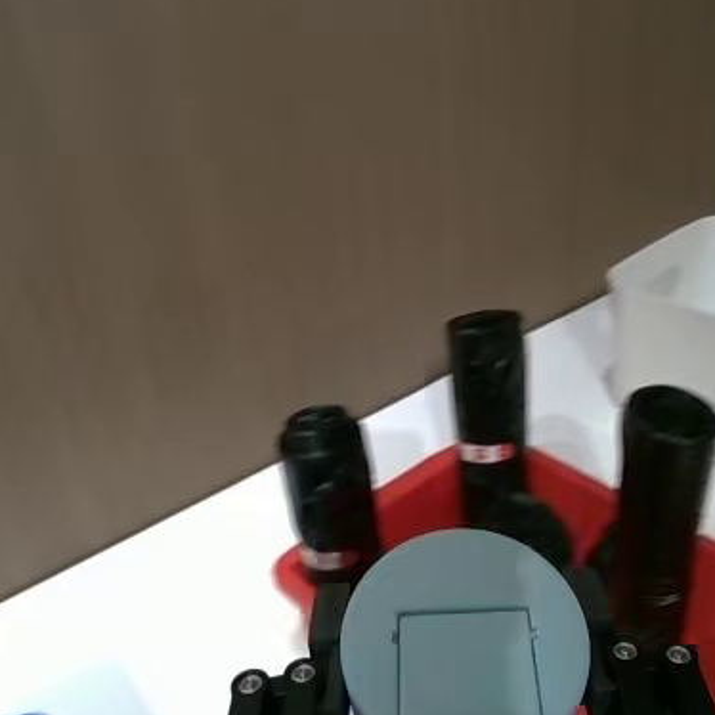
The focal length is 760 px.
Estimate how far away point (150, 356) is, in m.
0.495
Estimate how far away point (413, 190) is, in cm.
59.3
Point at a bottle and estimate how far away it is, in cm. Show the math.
Location: (329, 482)
Opposite edges: (288, 502), (371, 487)
Size in the image = √((371 − 288)² + (502 − 487)²) = 84 px
Real size ≈ 3.9 cm
Distance from the camera = focal length × real size ÷ size in the image = 760 × 3.9 ÷ 84 = 35.3 cm
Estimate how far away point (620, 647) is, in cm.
15.9
